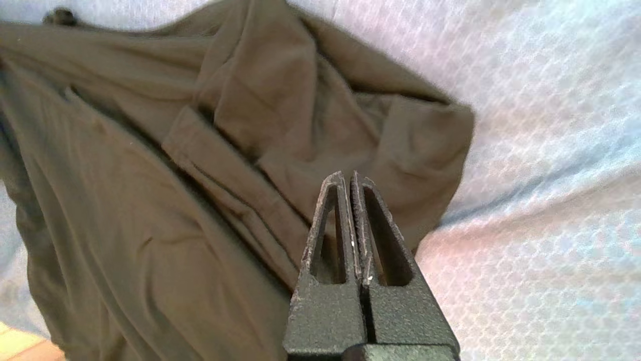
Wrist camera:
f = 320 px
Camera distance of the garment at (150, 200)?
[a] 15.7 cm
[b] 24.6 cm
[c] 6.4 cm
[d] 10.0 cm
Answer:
b
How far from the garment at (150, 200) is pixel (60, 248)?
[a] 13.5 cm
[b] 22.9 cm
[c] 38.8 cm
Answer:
a
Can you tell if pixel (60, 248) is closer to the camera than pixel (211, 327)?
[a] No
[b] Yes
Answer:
a
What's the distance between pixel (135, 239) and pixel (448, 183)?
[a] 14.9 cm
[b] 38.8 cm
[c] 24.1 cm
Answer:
c
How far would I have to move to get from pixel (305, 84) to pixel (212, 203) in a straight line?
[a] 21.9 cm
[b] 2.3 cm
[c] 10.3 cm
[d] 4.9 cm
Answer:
c
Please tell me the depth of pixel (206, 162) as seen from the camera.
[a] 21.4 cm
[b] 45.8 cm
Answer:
a
